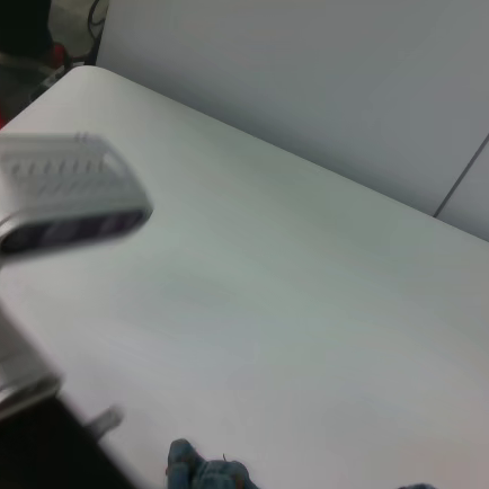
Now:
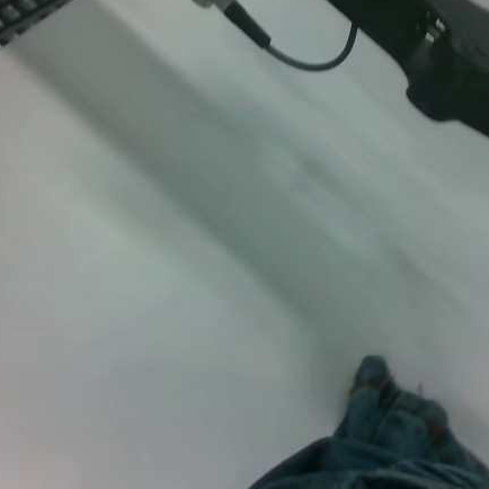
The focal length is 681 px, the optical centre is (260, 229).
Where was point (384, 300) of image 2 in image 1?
[185, 401]
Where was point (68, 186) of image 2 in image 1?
out of view
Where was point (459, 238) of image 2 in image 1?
[237, 341]
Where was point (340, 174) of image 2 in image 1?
[133, 313]
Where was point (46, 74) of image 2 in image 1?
out of view
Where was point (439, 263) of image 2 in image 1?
[225, 363]
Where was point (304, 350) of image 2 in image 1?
[124, 456]
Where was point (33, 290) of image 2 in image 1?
out of view
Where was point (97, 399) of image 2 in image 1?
out of view
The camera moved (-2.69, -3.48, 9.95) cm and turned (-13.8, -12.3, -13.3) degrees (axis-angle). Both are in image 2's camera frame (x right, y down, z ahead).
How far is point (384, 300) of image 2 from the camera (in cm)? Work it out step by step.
Match in image 1: (185, 401)
Lens distortion: small
Without the rotation = (185, 401) rotated by (13.8, 12.3, 13.3) degrees = (314, 230)
Disparity in x = 314 − 384 = -70 px
Pixels from centre = 314 − 260 = 54 px
Depth = (focal length × move right − pixels from centre × move ahead) / disparity = (681 × (-2.69) − 54 × 9.95) / (-70) = (-1831.89 − 537.3) / (-70) = -2369.19 / (-70) = 33.8 cm
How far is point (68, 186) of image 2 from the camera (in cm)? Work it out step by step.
Match in image 1: out of view, so can't triangulate
Estimated depth ≈ 30.6 cm
